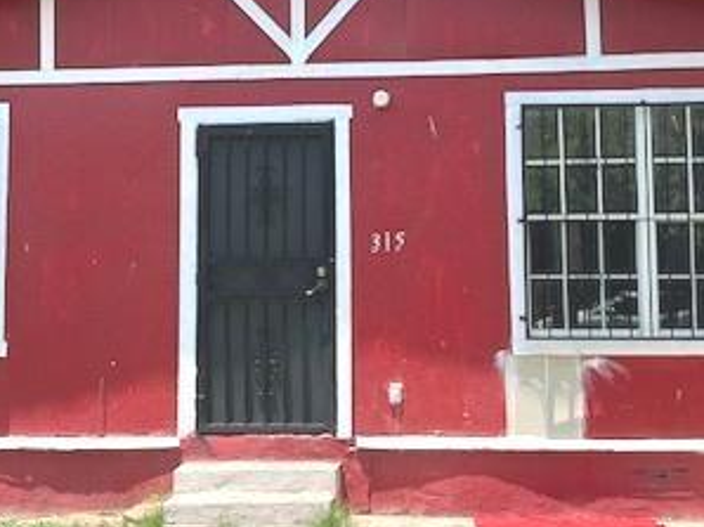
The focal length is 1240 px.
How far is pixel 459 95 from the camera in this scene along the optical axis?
307 inches

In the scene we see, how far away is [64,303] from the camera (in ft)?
26.3

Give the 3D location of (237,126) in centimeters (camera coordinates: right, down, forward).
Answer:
(-74, -88, 795)

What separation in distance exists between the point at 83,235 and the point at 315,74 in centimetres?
182

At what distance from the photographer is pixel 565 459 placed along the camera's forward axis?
7709 mm

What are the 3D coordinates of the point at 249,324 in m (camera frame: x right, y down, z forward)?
(-0.66, 0.39, 7.99)

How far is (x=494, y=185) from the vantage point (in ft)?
25.5

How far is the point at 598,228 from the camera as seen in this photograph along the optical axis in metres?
7.69

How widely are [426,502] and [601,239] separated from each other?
194 cm

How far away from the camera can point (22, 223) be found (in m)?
8.04

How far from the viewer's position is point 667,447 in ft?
25.1

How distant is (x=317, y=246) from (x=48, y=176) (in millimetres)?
1817

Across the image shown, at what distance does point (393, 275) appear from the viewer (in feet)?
25.8

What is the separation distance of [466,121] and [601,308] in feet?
4.66

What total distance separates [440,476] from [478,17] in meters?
2.87

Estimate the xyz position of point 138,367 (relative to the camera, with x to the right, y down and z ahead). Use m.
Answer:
(-1.36, 0.66, 7.98)

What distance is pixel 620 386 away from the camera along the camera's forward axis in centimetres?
768

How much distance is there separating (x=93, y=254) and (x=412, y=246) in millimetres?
2055
